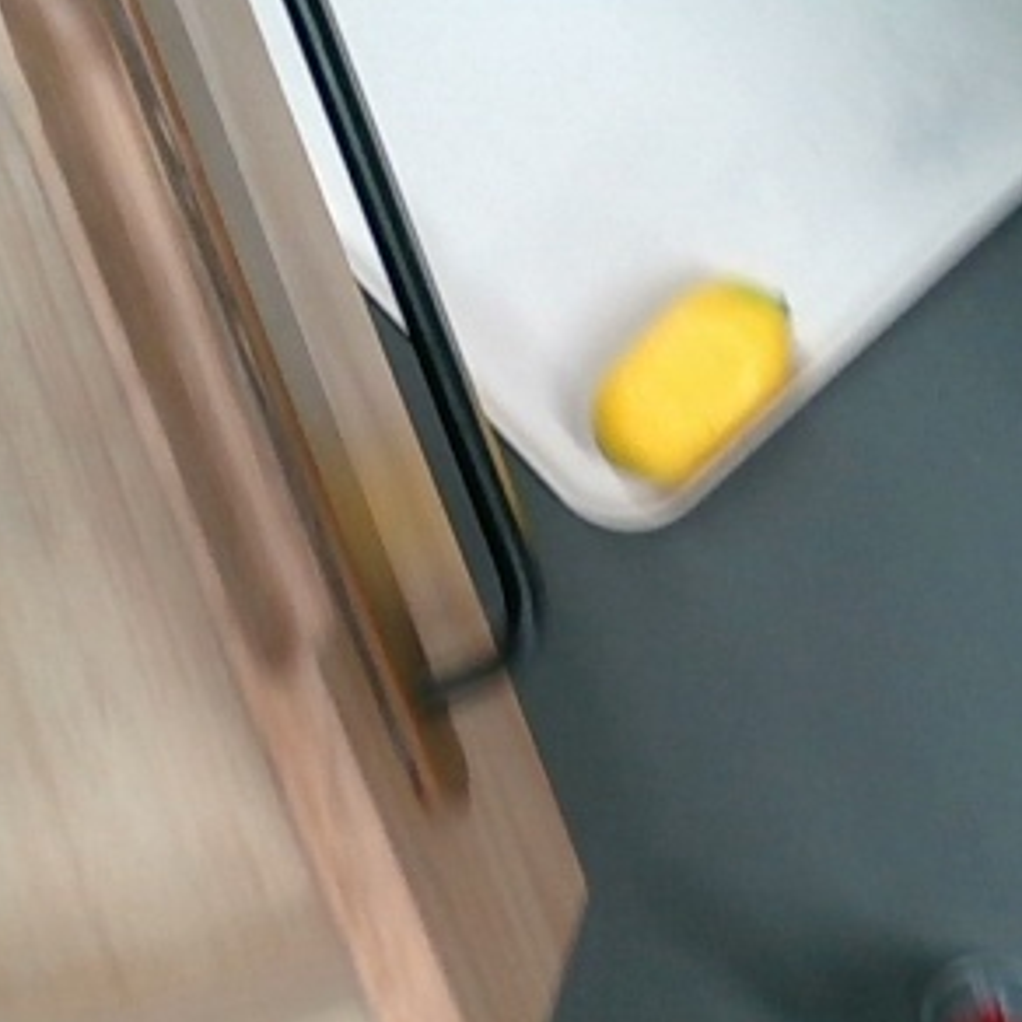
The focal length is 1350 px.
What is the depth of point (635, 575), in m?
0.522
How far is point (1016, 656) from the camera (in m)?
0.510
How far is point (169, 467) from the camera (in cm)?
19.3
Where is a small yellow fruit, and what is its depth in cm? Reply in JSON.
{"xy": [705, 369], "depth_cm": 45.9}
